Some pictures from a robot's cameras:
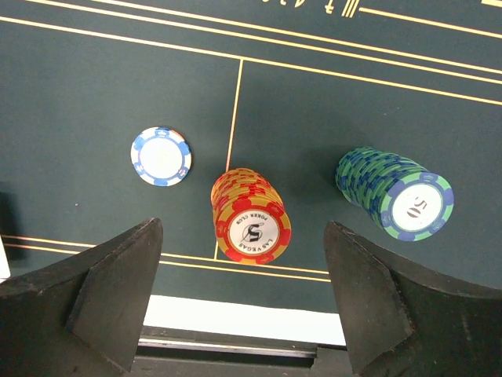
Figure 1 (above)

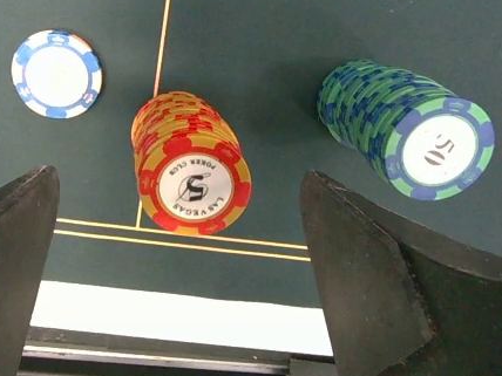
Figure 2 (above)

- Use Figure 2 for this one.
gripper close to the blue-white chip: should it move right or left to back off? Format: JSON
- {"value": "right"}
